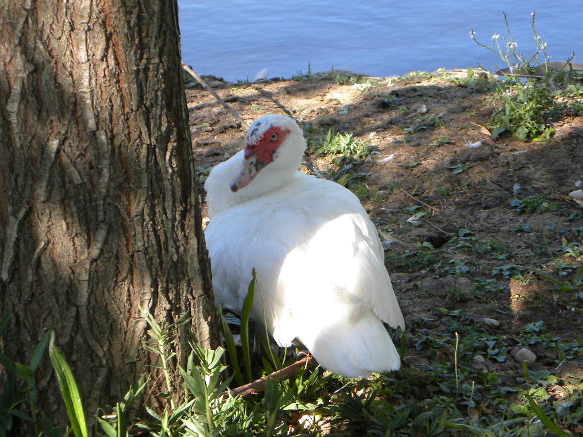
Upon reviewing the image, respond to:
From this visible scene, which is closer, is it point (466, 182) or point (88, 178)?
point (88, 178)

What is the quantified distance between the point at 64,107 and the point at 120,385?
841mm

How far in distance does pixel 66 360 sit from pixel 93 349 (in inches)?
3.2

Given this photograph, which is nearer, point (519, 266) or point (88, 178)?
point (88, 178)

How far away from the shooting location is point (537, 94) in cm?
472

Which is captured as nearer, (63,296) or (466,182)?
(63,296)

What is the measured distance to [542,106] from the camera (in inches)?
188

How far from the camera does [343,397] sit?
2.28 m

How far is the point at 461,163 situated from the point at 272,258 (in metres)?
2.33

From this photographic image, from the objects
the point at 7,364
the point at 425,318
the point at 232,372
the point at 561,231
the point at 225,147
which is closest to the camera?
the point at 7,364

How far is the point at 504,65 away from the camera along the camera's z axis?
7694 millimetres

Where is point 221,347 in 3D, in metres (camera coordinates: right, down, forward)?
(-0.22, 0.40, 2.17)

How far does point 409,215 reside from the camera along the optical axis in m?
4.12

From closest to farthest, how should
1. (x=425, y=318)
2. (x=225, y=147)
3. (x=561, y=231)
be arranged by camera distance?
(x=425, y=318), (x=561, y=231), (x=225, y=147)

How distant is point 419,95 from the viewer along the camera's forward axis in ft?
18.8

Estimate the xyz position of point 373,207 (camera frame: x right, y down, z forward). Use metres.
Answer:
(0.50, -0.07, 4.25)

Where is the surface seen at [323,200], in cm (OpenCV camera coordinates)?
(14, -8, 295)

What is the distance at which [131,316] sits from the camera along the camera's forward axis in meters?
2.04

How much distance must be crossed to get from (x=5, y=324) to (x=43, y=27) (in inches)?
32.6

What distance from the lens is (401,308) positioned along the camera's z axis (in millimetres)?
3174

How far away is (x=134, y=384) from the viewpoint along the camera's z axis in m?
2.09

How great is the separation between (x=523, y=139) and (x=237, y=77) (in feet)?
13.0

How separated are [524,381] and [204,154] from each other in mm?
2950
